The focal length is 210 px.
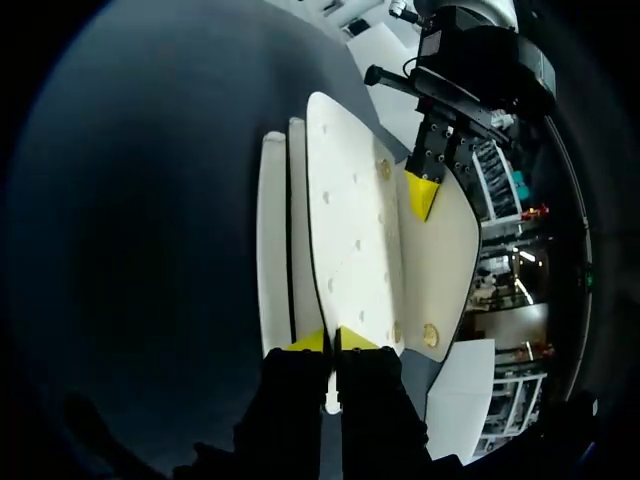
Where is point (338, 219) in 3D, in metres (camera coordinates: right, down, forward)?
(0.005, -0.018, 0.129)

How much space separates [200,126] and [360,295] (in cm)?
16.8

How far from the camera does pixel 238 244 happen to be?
0.131m

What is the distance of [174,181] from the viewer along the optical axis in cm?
10.1

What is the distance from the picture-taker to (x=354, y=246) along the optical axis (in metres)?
0.138

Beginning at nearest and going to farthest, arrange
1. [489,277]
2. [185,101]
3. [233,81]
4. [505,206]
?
[185,101], [233,81], [505,206], [489,277]

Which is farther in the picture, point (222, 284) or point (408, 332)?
point (408, 332)

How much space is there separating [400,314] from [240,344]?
13.8 cm

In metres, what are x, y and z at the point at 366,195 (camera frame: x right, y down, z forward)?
(0.027, -0.041, 0.159)

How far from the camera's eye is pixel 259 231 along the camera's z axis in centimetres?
14.1

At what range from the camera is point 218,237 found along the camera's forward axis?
0.397ft

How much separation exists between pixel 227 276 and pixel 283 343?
0.189 ft

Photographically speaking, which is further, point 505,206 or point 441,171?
point 505,206

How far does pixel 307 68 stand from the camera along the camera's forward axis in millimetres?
230

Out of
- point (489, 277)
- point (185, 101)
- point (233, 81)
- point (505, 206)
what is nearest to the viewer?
point (185, 101)

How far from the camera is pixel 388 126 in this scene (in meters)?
0.393

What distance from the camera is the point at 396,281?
180 millimetres

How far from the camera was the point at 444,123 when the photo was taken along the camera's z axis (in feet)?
0.408

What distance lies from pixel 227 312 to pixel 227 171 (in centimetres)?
9.6

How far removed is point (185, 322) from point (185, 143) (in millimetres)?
116

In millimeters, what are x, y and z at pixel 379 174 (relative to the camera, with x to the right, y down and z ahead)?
(44, -68, 182)

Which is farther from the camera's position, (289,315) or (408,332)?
(408,332)

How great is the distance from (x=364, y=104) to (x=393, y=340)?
0.408 meters
